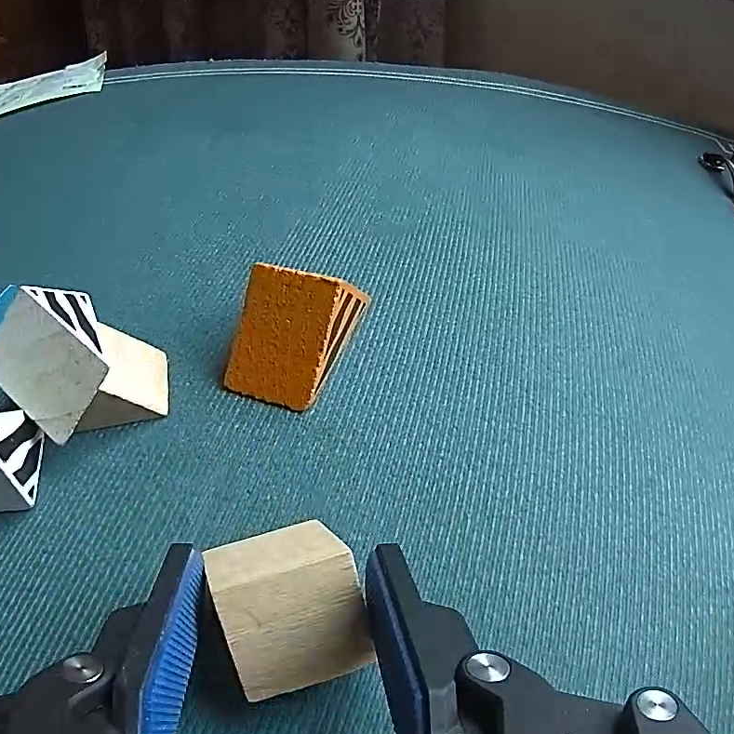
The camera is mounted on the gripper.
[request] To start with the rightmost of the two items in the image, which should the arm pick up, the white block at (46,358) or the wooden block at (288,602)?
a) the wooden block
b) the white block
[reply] a
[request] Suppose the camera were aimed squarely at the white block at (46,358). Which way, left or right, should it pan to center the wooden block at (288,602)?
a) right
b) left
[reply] a
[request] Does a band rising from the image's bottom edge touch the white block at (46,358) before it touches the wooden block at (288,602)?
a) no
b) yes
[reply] a
